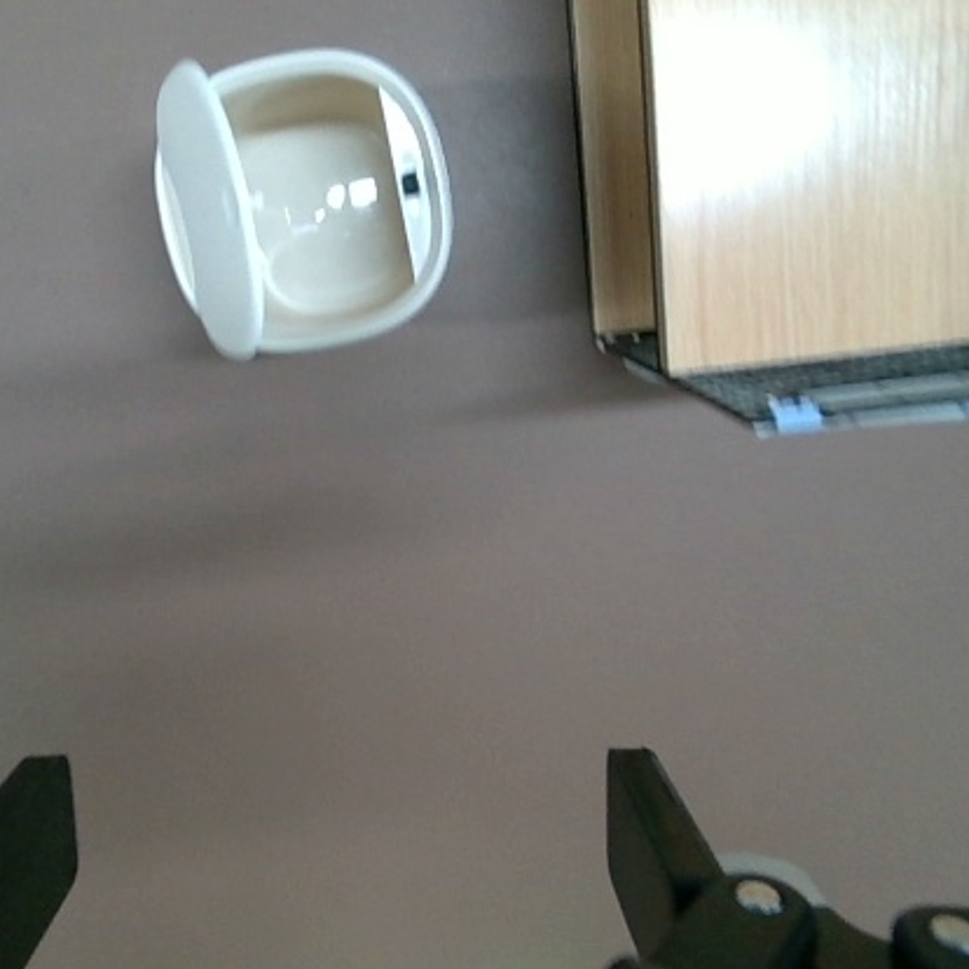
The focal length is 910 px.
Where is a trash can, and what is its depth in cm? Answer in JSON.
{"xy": [305, 207], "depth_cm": 53.5}
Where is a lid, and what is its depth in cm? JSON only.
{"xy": [202, 211], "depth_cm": 39.5}
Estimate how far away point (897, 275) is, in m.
0.391
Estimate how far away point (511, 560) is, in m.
0.595
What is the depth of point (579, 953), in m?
0.654
